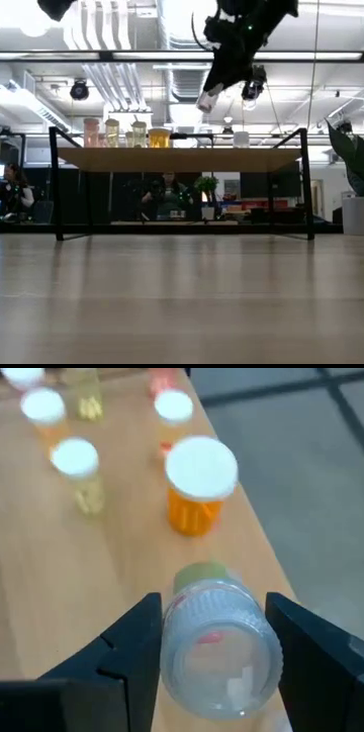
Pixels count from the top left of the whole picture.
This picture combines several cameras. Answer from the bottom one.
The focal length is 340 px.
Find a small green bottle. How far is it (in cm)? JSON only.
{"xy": [217, 649], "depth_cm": 8.3}
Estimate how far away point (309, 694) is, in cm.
7.6
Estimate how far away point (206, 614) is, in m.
0.08
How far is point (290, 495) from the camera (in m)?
1.40
